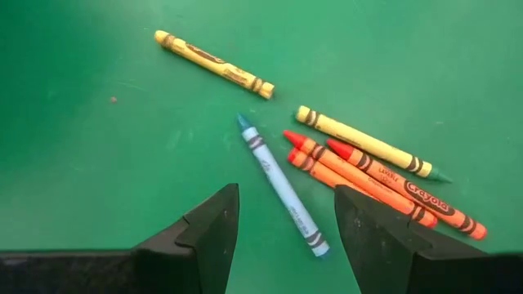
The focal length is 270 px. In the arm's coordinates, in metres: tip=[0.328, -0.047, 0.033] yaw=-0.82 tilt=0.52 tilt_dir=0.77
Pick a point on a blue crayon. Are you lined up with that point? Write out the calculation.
Blue crayon: at (282, 187)
Where the gripper would land: (283, 195)
Error right in the image ≈ 0.000 m
Error up in the image ≈ 0.004 m
Image right, in the arm's axes = (cos(yaw), sin(yaw)) = (cos(-0.82), sin(-0.82)) = (0.682, -0.731)
Image up, in the arm's axes = (-sin(yaw), cos(yaw)) = (0.731, 0.682)
Move = error right × image right + error up × image up = 0.000 × (0.682, -0.731) + 0.004 × (0.731, 0.682) = (0.003, 0.003) m
Target = tip + move = (0.328, -0.047) + (0.003, 0.003) = (0.331, -0.044) m
Distance to move = √(0.003² + 0.003²) = 0.004 m
Lined up (within 0.02 m)? 0.004 < 0.02, so yes
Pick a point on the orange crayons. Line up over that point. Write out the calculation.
Orange crayons: at (372, 184)
Where the gripper would land: (283, 195)
Error right in the image ≈ 0.046 m
Error up in the image ≈ 0.006 m
Image right, in the arm's axes = (cos(yaw), sin(yaw)) = (cos(-0.82), sin(-0.82)) = (0.682, -0.731)
Image up, in the arm's axes = (-sin(yaw), cos(yaw)) = (0.731, 0.682)
Move = error right × image right + error up × image up = 0.046 × (0.682, -0.731) + 0.006 × (0.731, 0.682) = (0.036, -0.030) m
Target = tip + move = (0.328, -0.047) + (0.036, -0.030) = (0.364, -0.077) m
Distance to move = √(0.036² + (-0.030)²) = 0.047 m
Lined up before the move (within 0.02 m)? 0.047 ≥ 0.02, so no
